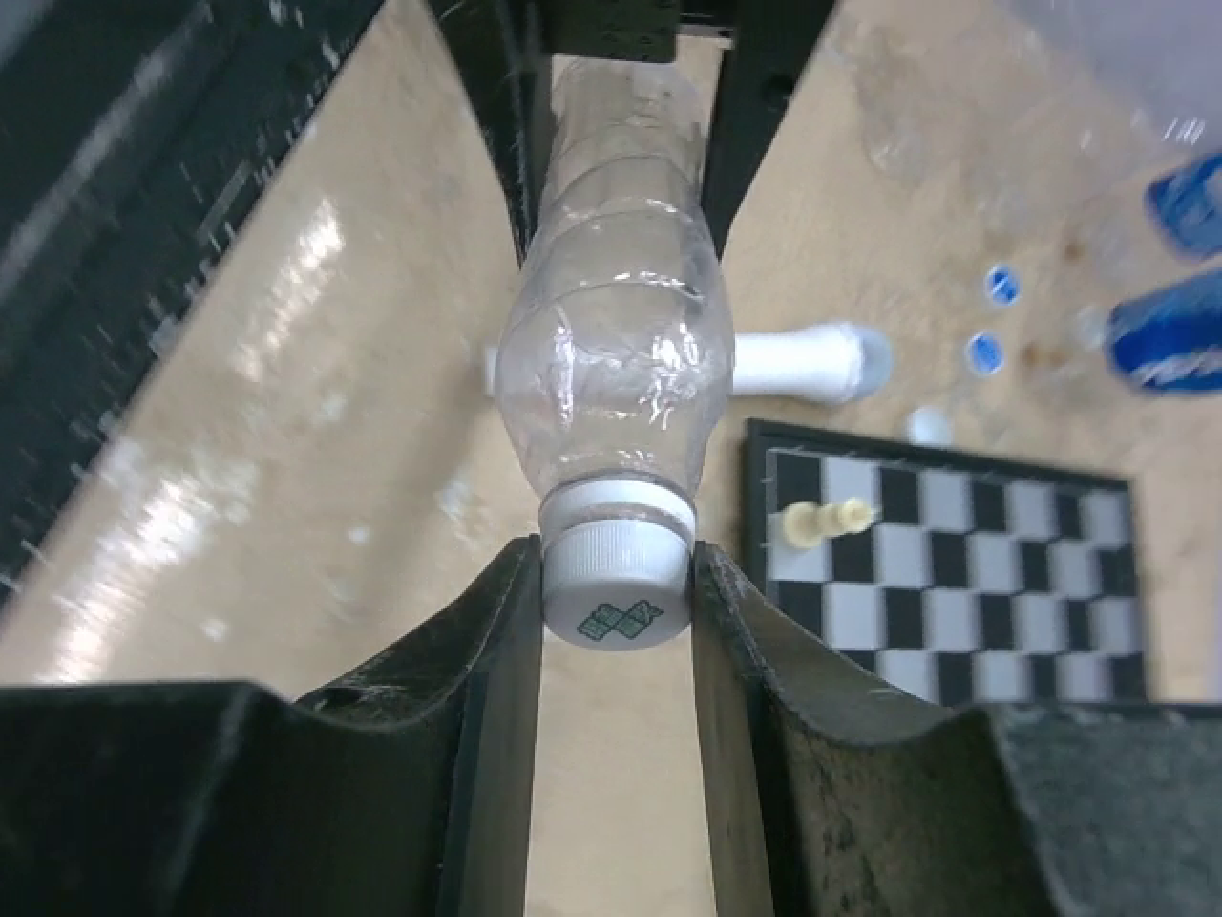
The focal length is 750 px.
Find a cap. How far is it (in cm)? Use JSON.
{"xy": [613, 572], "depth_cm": 13.4}
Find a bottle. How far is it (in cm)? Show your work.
Position in the image: (617, 342)
Edges: (504, 334), (730, 374)
Size in the image = √((730 − 504)² + (374 − 334)²) = 230 px
Actual size ≈ 5.1 cm
Distance from the camera = focal length × actual size ÷ size in the image = 750 × 5.1 ÷ 230 = 16.6 cm
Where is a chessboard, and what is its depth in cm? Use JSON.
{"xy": [986, 587], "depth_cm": 45.4}
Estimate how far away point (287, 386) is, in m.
0.344
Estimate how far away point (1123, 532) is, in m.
0.511
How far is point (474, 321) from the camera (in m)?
0.384
